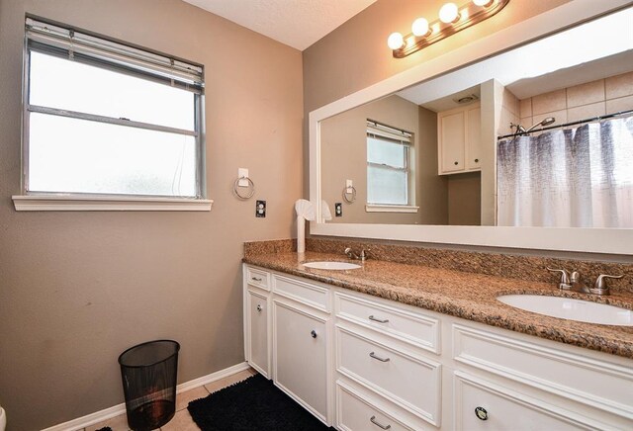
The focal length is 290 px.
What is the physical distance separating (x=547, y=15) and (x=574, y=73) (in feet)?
0.83

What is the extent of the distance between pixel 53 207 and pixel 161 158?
61 cm

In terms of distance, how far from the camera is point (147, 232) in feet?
5.54

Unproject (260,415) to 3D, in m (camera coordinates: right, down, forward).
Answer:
(-0.30, 1.06, 1.55)

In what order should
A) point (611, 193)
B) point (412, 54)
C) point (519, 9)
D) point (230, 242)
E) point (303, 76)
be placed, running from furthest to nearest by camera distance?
point (303, 76)
point (230, 242)
point (412, 54)
point (519, 9)
point (611, 193)

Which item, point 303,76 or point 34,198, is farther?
point 303,76

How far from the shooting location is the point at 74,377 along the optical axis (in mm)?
1494

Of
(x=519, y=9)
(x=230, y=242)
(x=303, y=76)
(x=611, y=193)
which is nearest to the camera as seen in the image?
(x=611, y=193)

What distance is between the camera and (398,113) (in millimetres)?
1707

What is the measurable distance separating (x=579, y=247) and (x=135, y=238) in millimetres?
2071

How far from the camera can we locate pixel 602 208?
1.05 metres

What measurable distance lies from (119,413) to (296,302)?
1149 millimetres

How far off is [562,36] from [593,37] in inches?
3.8

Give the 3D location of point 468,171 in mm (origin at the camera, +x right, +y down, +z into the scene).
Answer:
(729, -211, 1410)

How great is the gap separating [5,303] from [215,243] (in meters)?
0.98

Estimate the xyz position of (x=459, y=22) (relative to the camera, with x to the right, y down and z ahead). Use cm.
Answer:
(68, -93, 141)

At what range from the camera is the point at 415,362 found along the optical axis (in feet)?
3.37

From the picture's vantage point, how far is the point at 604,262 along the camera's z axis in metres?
1.05

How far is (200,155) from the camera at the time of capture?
6.39ft

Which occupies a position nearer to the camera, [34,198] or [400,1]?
[34,198]

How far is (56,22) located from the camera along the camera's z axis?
1459 mm

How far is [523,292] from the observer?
108 cm

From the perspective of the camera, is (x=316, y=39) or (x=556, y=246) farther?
(x=316, y=39)
